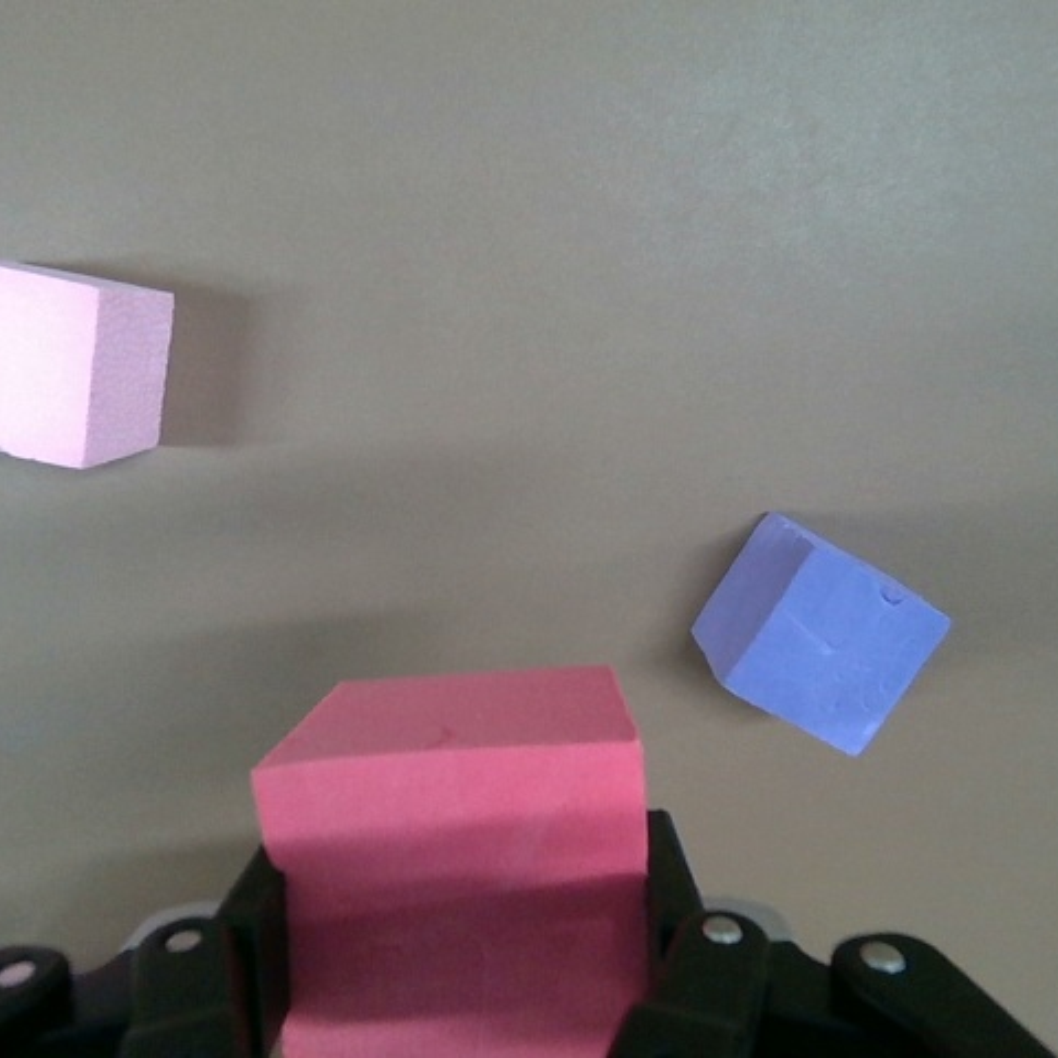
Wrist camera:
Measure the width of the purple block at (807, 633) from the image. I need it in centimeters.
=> Probably around 7.6 centimeters.
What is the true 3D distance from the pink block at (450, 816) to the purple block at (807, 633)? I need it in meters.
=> My estimate is 0.201 meters.
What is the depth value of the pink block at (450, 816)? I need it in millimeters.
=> That's 129 millimeters.
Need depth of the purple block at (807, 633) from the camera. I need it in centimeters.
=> Looks like 29.8 centimeters.
